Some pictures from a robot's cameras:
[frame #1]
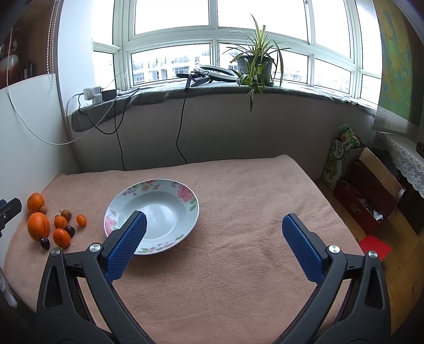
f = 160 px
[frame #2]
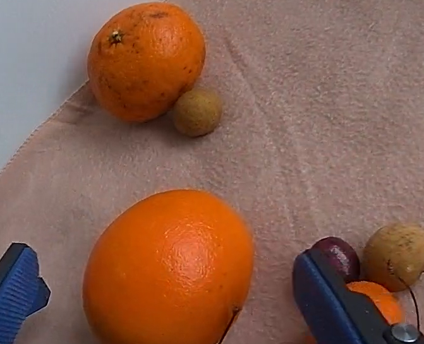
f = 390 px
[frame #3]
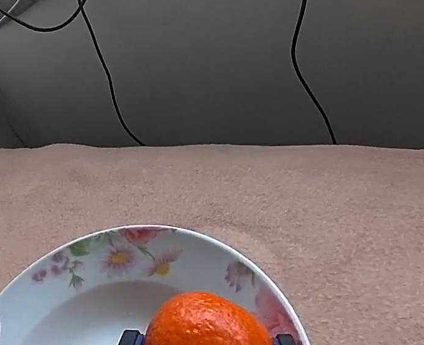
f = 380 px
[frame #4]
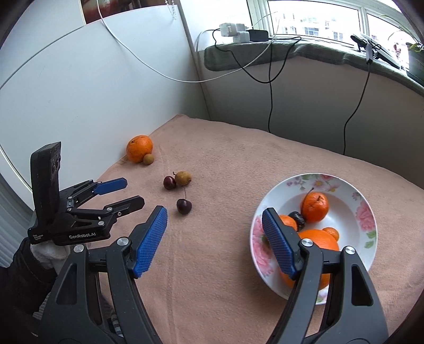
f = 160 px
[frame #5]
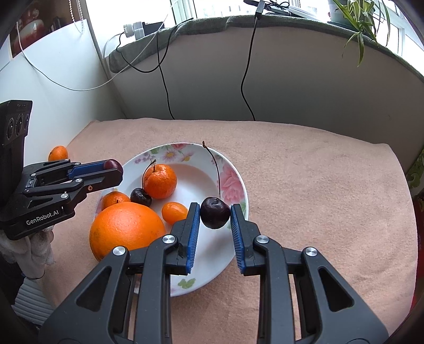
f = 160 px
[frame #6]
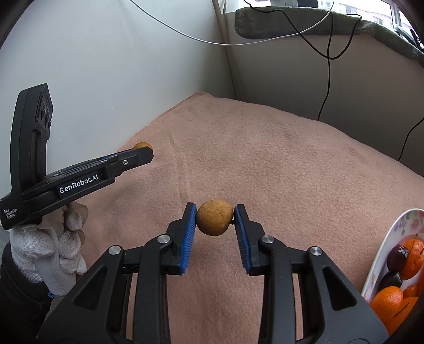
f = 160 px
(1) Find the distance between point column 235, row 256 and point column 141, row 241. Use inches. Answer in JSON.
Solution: {"answer_in": 4.0}
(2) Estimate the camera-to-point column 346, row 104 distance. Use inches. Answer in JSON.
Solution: {"answer_in": 9.4}
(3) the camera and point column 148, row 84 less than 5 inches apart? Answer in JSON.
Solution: {"answer": false}
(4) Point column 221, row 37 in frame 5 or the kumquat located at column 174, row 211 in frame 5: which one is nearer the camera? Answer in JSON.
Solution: {"answer": "kumquat located at column 174, row 211 in frame 5"}
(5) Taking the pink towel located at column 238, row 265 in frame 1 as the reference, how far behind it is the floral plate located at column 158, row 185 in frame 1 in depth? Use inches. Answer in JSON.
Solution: {"answer_in": 5.0}
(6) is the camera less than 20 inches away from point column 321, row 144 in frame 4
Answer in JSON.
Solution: {"answer": true}
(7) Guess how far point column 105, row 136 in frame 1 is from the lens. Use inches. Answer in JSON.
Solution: {"answer_in": 19.7}
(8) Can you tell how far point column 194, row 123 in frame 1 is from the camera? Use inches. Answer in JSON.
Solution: {"answer_in": 20.4}
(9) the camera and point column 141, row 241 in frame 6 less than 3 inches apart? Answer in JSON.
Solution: {"answer": false}
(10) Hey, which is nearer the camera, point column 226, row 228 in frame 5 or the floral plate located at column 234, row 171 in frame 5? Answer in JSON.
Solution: {"answer": "point column 226, row 228 in frame 5"}
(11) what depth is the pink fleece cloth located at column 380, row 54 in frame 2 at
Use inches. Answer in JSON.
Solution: {"answer_in": 7.6}
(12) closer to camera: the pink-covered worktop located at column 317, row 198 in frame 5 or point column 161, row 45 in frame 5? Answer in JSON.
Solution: {"answer": "pink-covered worktop located at column 317, row 198 in frame 5"}
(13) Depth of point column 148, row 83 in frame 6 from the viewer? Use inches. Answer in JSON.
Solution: {"answer_in": 10.3}
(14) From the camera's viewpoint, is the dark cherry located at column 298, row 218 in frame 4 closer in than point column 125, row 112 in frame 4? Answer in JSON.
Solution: {"answer": true}
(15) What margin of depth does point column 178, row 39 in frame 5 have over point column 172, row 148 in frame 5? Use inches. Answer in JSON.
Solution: {"answer_in": 3.5}
